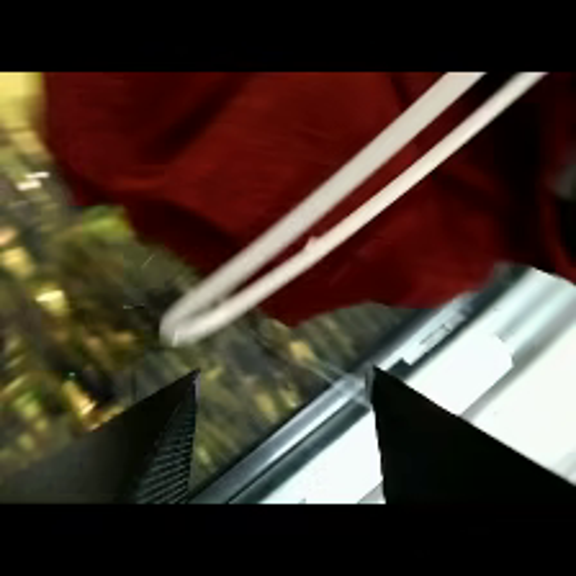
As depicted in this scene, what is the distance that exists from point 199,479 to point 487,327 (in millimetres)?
195

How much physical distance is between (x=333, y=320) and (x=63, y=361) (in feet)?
0.482

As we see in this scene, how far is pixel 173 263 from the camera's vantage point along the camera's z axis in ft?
1.048

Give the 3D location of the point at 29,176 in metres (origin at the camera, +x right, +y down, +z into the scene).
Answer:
(-0.115, -0.059, 0.298)

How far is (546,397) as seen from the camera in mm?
392

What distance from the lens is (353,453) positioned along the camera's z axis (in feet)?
1.184

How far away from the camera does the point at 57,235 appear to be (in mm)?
303

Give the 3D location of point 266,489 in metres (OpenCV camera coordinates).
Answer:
(-0.001, 0.108, 0.348)

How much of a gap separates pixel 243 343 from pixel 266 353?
15 millimetres

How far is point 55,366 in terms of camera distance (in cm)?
30.7

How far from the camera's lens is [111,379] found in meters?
0.316

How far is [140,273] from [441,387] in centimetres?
19.1

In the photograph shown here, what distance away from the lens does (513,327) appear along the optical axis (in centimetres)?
38.4

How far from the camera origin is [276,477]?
34.9 centimetres

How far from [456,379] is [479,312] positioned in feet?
0.143

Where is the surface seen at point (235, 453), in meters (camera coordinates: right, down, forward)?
(-0.018, 0.086, 0.341)

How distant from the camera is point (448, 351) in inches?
14.72
